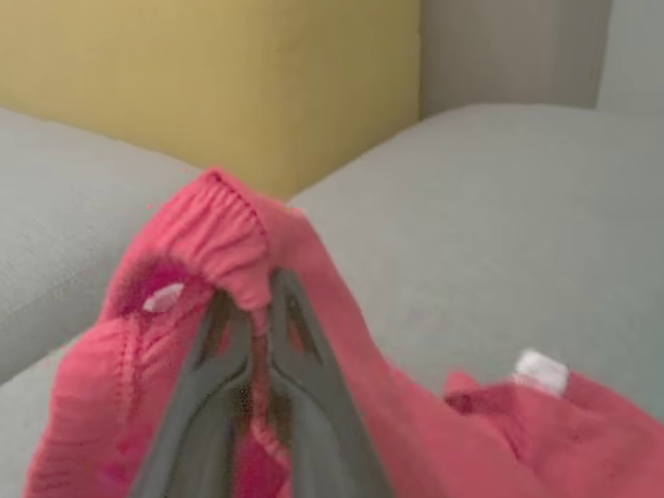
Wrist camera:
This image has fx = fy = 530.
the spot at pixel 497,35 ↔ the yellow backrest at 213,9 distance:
38.1 centimeters
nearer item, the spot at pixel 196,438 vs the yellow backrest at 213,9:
The spot at pixel 196,438
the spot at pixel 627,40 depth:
78.7 centimeters
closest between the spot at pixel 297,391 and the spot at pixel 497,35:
The spot at pixel 297,391
